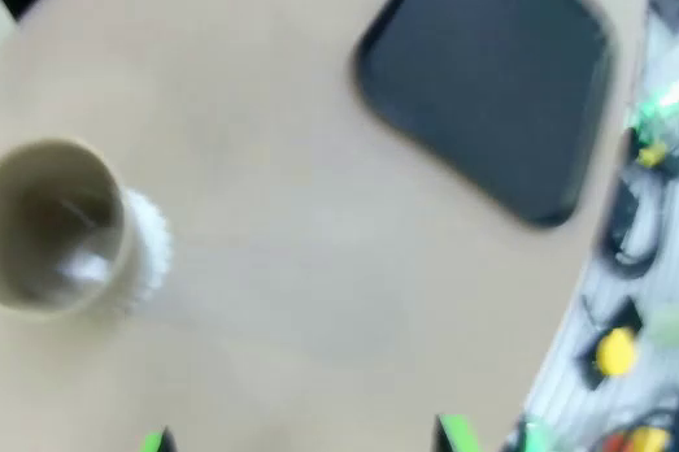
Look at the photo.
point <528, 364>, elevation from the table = 0.0 cm
